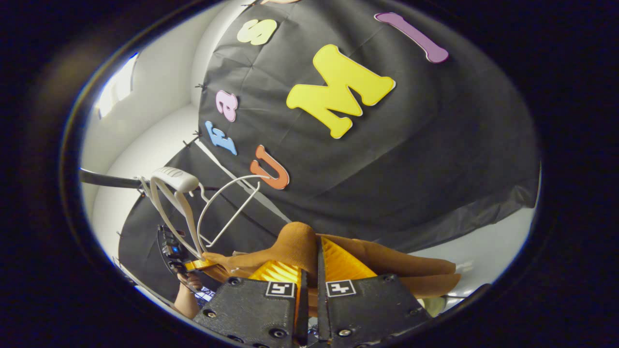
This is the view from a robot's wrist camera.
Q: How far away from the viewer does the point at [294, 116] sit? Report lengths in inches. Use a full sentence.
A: The estimated depth of the point at [294, 116] from the camera is 23.3 inches.
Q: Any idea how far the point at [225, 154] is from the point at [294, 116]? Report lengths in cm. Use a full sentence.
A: From the point at [225, 154] to the point at [294, 116] it is 75.0 centimetres.
